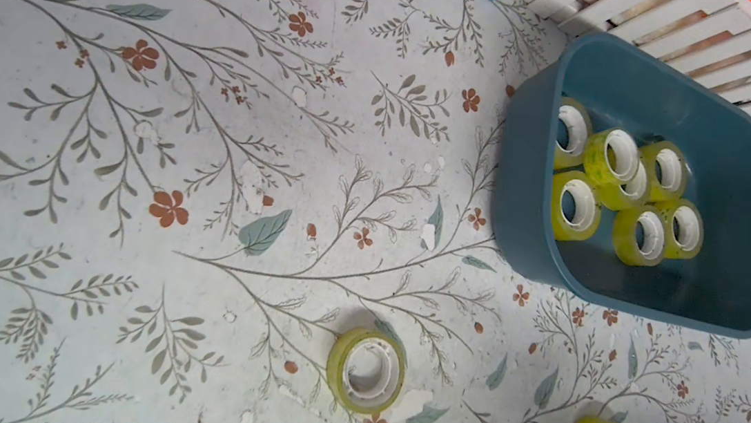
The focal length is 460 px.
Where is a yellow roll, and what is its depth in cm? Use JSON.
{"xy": [639, 254], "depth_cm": 37.5}
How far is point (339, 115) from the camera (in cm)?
28.7
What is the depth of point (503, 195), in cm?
31.9
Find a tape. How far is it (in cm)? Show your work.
Location: (368, 358)
Opposite edges: (328, 359), (402, 384)
Apparent size = sqrt((402 - 328)**2 + (384 - 359)**2) = 78 px
Physical size ~ 4.7 cm
Distance = focal length * physical size / apparent size = 460 * 4.7 / 78 = 27.7 cm
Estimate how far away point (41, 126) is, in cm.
22.0
